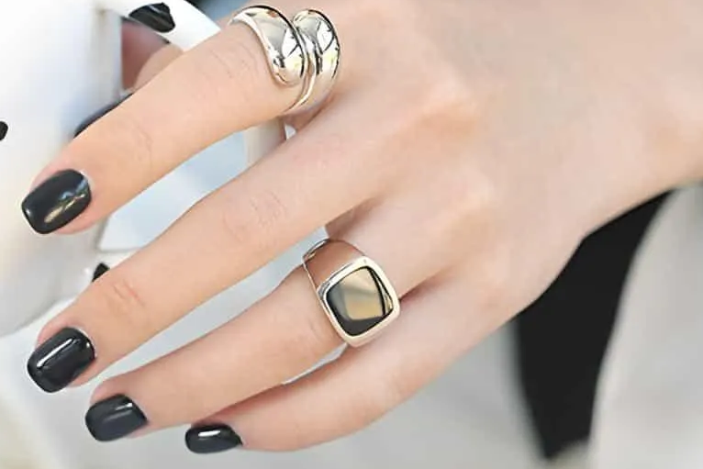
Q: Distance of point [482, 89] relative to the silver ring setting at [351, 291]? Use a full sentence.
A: Taking depth into account, the silver ring setting at [351, 291] and point [482, 89] are 0.046 m apart.
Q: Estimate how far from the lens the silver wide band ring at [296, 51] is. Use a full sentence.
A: The silver wide band ring at [296, 51] appears at a camera distance of 0.393 m.
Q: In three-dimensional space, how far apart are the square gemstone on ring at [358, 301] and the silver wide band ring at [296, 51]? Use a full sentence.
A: Taking depth into account, the square gemstone on ring at [358, 301] and the silver wide band ring at [296, 51] are 0.049 m apart.
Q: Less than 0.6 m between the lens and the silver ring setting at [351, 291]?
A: yes
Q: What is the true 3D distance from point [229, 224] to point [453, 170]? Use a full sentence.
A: The distance separating point [229, 224] and point [453, 170] is roughly 0.048 m.
